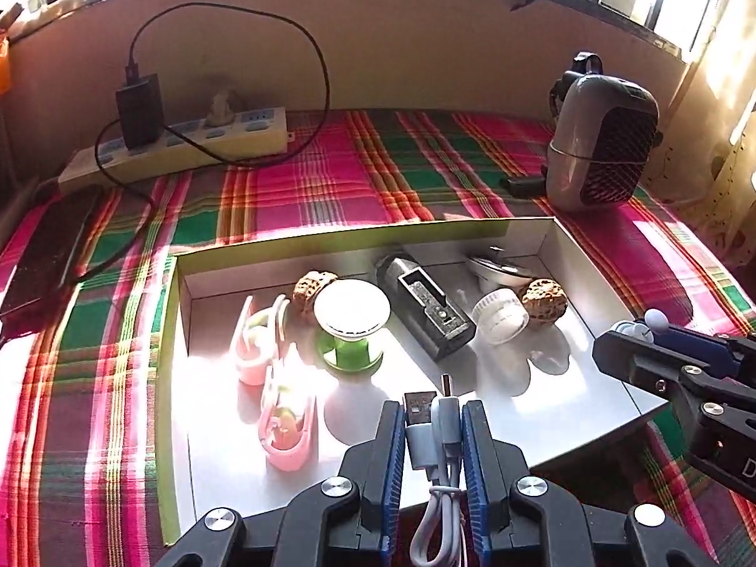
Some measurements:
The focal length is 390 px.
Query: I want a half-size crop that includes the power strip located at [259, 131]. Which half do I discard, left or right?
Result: Right.
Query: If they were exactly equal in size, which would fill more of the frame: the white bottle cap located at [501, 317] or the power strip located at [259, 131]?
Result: The white bottle cap.
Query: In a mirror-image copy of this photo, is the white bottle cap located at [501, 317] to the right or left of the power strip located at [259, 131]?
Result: Left.
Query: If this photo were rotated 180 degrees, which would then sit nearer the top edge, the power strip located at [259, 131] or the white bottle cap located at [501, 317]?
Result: The white bottle cap.
